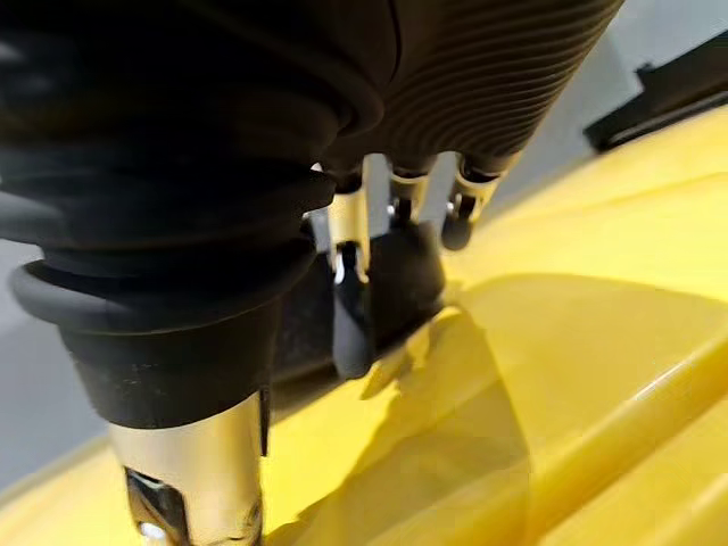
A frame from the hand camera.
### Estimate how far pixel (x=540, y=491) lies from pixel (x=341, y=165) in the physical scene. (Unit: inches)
approximately 3.9 inches

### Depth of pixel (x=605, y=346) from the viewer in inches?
approximately 4.2 inches

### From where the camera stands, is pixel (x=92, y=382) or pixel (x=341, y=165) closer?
pixel (x=92, y=382)

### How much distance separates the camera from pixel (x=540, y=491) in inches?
approximately 2.9 inches

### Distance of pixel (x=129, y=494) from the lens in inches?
approximately 3.0 inches

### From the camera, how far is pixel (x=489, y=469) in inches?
approximately 3.2 inches

